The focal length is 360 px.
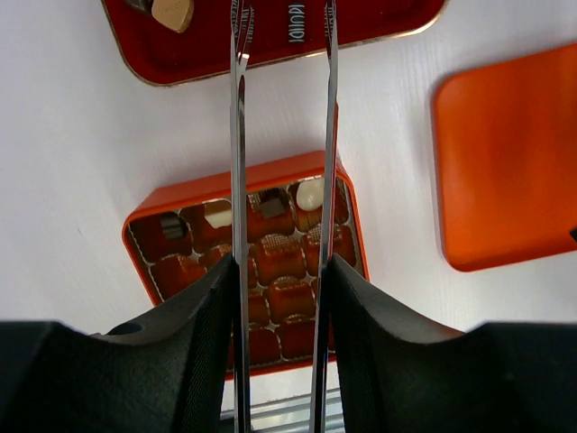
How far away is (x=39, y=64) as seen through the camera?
0.28 m

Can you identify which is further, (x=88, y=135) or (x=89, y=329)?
(x=89, y=329)

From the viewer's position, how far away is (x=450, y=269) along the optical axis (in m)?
0.35

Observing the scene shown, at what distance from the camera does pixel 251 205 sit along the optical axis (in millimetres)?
301

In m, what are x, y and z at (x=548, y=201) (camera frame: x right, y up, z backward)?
(0.241, 0.016, -0.325)

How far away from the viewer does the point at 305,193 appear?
0.30m

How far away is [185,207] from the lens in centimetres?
26.5

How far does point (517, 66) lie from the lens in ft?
0.91

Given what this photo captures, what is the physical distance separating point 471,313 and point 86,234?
1.322 feet

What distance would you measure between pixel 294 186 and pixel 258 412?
1.008 feet

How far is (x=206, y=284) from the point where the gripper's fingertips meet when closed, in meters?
0.05

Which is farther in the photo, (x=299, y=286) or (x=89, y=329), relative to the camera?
(x=89, y=329)

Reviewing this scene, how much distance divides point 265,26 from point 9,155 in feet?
0.81

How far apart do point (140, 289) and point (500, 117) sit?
37.3 cm

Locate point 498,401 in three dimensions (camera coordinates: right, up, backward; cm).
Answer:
(2.0, -1.8, -3.4)

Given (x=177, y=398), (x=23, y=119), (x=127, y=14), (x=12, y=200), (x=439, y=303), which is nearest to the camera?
(x=177, y=398)

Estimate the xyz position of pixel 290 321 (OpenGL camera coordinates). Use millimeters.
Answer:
(1, -95, -326)

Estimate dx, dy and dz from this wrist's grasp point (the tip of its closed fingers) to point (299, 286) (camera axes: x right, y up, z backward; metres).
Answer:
(0.013, -0.042, -0.163)

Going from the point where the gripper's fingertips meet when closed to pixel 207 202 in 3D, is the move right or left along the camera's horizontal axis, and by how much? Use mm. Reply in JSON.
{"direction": "left", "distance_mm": 58}

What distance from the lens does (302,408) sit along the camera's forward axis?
434mm

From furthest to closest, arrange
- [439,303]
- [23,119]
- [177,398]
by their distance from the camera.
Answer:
[439,303], [23,119], [177,398]

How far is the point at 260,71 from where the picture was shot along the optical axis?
28.0 centimetres

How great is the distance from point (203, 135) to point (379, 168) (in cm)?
15.5

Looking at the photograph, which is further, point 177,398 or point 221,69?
point 221,69

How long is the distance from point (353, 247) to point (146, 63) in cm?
21.6

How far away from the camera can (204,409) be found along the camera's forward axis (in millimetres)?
79

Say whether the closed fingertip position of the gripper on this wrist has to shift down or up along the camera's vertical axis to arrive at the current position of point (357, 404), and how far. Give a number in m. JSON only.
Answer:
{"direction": "down", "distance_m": 0.025}
